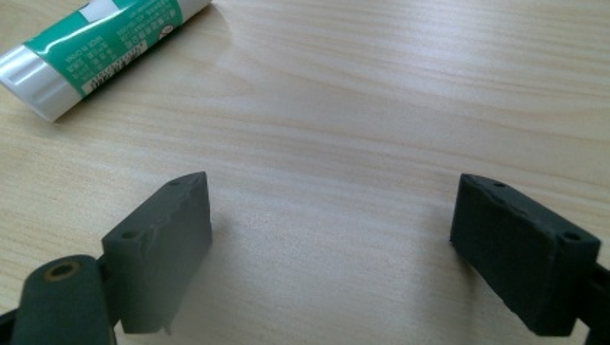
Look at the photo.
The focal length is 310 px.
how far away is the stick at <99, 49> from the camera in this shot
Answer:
About 12.1 cm from the camera.
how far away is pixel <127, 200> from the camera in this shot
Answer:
About 11.0 cm from the camera.
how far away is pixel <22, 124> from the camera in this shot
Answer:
About 12.5 cm from the camera.
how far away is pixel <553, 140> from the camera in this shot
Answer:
About 12.3 cm from the camera.
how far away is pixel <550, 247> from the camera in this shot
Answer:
About 5.9 cm from the camera.
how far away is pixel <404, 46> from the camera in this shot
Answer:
About 14.8 cm from the camera.
